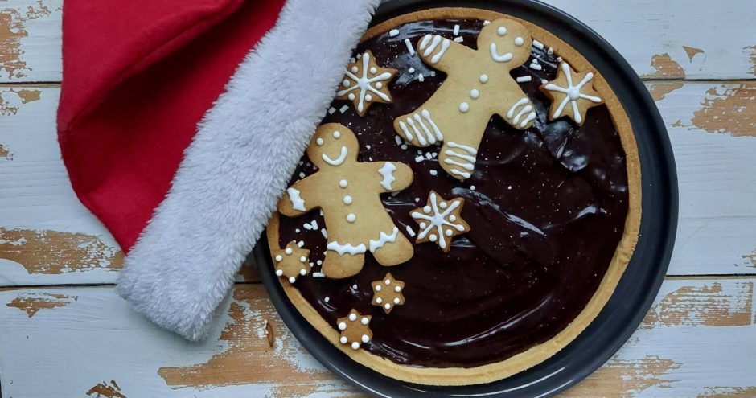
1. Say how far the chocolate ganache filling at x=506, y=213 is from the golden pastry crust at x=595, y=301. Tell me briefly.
About 8.4 cm.
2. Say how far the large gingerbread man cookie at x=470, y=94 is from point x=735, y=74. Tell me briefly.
About 19.4 cm.
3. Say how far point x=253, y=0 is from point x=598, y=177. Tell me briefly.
About 25.1 cm.
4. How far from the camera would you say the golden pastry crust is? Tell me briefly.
Maybe 47.9 cm.
